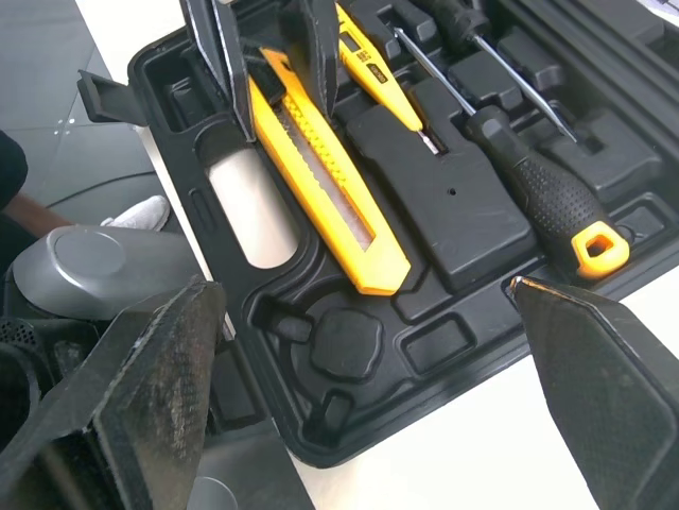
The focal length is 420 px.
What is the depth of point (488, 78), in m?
0.195
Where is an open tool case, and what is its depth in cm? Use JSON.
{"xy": [456, 201], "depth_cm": 17.4}
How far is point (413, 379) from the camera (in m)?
0.153
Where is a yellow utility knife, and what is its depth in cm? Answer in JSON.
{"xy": [317, 180], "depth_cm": 17.6}
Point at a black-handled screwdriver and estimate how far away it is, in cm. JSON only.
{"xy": [545, 201], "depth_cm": 16.2}
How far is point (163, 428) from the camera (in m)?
0.064
